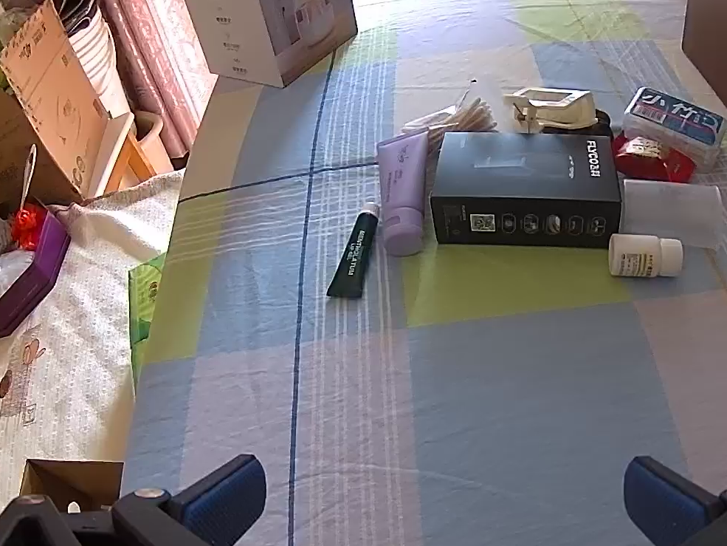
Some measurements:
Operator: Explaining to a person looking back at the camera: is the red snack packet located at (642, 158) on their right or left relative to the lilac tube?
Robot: left
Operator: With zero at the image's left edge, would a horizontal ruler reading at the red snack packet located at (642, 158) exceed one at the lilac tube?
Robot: yes
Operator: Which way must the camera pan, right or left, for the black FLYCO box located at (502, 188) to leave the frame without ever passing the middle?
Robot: left
